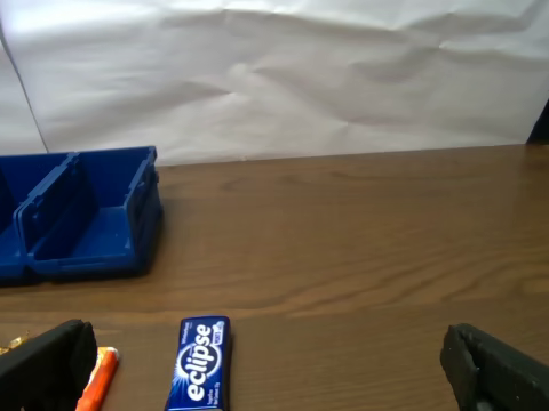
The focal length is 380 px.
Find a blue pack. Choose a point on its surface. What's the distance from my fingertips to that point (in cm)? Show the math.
Where the fingertips would meet: at (273, 324), depth: about 9.9 cm
Blue pack: at (199, 392), depth: about 24.5 cm
Ahead = object depth - fingertip depth = 24.5 - 9.9 = 14.6 cm
Right of the fingertips: about -4.8 cm
Down from the fingertips: about 9.0 cm
Straight-line distance = sqrt(ahead^2 + right^2 + down^2) = sqrt(14.6^2 + (-4.8)^2 + 9.0^2) = 17.8 cm
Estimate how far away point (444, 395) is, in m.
0.26
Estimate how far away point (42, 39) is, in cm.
48.6
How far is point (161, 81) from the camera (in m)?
0.53
